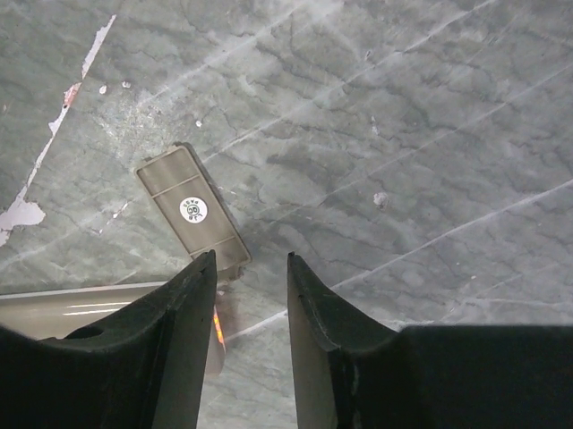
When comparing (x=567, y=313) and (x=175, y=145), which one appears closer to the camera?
(x=175, y=145)

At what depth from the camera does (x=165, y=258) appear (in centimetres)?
16.6

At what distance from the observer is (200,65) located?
0.437 ft

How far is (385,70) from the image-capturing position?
0.441 ft

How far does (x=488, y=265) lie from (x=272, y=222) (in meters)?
0.09

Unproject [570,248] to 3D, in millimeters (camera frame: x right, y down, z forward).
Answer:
(116, 14, 164)

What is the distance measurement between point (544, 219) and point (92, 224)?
0.18 meters

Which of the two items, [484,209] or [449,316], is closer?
[484,209]

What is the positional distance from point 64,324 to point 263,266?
0.09 meters

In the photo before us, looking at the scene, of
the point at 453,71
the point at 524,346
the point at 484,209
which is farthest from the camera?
the point at 484,209

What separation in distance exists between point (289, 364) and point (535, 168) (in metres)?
0.14

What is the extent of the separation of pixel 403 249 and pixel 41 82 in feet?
0.50

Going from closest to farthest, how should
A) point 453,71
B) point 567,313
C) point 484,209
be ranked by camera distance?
point 453,71
point 484,209
point 567,313

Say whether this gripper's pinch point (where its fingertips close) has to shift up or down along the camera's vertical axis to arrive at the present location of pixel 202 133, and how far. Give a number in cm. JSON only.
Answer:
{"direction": "up", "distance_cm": 4.8}

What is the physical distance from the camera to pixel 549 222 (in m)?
0.16

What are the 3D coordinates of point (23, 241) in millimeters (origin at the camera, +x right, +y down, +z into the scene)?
(-115, 12, 162)

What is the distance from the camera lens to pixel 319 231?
0.16m

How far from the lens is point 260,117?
0.462 ft

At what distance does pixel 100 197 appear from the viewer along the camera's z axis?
153 mm

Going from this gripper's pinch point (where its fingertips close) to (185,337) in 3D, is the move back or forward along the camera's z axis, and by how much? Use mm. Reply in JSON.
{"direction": "back", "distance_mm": 59}

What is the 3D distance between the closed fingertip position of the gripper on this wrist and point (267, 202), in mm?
24

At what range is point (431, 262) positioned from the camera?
0.17 meters

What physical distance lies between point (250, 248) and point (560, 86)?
0.415 feet

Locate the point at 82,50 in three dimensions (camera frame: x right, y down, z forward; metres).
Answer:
(-0.071, -0.057, 0.130)

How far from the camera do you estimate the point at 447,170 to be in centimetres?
14.9

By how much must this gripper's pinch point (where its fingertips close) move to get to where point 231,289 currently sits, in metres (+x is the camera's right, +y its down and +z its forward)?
(-0.010, 0.015, 0.023)
